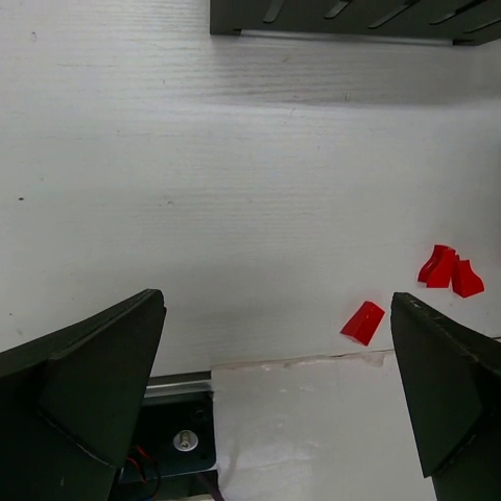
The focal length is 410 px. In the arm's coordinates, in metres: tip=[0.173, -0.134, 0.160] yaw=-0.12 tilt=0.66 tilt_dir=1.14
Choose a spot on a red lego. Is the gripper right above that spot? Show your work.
Red lego: pixel (361, 328)
Where the gripper would land: (235, 223)
Gap right in the image ≈ 0.094 m
Gap up in the image ≈ -0.084 m
Image right, in the arm's axes = (cos(yaw), sin(yaw)) = (cos(-0.12), sin(-0.12)) = (0.993, -0.120)
Image up, in the arm's axes = (-sin(yaw), cos(yaw)) = (0.120, 0.993)
Move = gap right × image right + gap up × image up = 0.094 × (0.993, -0.120) + (-0.084) × (0.120, 0.993) = (0.083, -0.095) m
Target = tip + move = (0.173, -0.134) + (0.083, -0.095) = (0.256, -0.229) m
Length of the move = √(0.083² + (-0.095)²) = 0.126 m
Lined up (within 0.02 m)? 0.126 ≥ 0.02, so no
